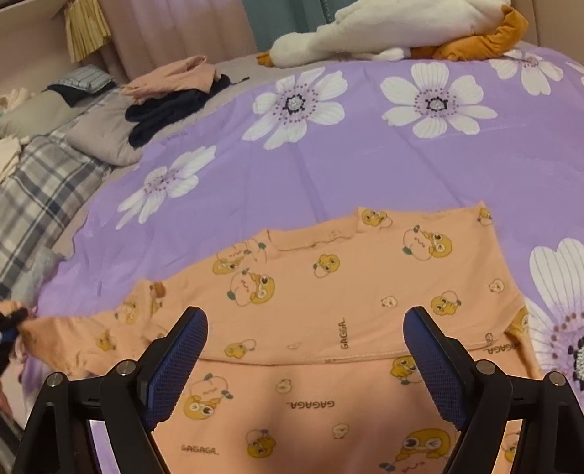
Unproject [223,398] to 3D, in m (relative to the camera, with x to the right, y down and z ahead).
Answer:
(-0.057, 0.130, 0.197)

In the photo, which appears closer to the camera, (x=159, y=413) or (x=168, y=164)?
(x=159, y=413)

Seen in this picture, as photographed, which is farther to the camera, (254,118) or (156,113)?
(156,113)

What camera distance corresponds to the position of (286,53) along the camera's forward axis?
0.760 m

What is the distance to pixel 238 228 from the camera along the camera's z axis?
0.360 metres

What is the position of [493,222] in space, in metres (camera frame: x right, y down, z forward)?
(0.195, -0.014, 0.224)

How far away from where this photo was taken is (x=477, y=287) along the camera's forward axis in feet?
0.634

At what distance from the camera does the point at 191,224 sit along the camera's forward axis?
40.3 cm

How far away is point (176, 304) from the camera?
0.937 ft

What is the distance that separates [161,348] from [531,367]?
0.224 metres

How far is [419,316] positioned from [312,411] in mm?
124

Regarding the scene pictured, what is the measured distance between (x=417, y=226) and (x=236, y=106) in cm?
53.3

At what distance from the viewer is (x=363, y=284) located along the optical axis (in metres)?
0.238

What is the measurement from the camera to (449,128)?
38.8 centimetres

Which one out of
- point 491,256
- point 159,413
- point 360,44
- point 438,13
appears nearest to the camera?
point 159,413

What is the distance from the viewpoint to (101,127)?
738 mm

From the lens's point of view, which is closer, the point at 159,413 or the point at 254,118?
the point at 159,413

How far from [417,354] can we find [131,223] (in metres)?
0.521

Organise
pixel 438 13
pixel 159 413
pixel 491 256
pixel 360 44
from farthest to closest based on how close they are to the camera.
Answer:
pixel 360 44 > pixel 438 13 > pixel 491 256 > pixel 159 413

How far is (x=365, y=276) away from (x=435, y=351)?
0.164 meters

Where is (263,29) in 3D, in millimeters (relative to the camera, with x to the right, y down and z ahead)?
(-151, -992, 1080)

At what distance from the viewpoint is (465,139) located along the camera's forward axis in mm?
354

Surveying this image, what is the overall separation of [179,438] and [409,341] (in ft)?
0.658
